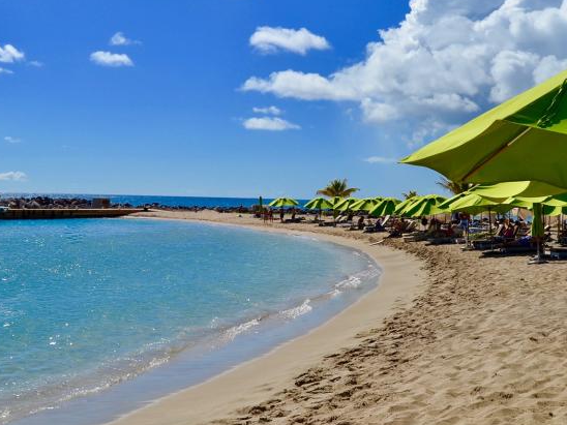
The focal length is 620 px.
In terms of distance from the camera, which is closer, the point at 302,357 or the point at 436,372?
the point at 436,372

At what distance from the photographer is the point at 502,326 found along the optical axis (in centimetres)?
1020

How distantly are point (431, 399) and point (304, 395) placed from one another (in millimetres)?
1729

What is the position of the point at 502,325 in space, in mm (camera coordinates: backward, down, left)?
(-10292, 1788, -3469)

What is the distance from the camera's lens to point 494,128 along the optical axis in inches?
173

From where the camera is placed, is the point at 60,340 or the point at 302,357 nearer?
the point at 302,357

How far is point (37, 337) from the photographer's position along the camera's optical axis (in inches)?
516

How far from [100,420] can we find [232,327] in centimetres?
660

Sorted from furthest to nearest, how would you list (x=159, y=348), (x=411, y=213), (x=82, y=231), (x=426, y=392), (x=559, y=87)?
(x=82, y=231), (x=411, y=213), (x=159, y=348), (x=426, y=392), (x=559, y=87)

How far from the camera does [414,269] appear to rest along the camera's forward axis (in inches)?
936

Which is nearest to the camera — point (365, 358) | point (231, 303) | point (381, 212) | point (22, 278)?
point (365, 358)

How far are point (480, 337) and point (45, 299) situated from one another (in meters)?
13.7

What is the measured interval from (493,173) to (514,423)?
2.17m

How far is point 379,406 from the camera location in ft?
21.8

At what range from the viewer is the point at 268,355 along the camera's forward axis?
36.7ft

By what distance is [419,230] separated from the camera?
41.4m

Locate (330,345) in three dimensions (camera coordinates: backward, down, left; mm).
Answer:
(-11172, 2350, -813)

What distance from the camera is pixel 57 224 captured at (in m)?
69.1

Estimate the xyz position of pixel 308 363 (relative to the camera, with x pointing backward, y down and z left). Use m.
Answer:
(-9.84, 2.35, -0.38)

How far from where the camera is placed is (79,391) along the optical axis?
9292mm

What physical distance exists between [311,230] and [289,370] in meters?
42.8

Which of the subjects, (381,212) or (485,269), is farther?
(381,212)

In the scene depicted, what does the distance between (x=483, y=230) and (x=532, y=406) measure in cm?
3253
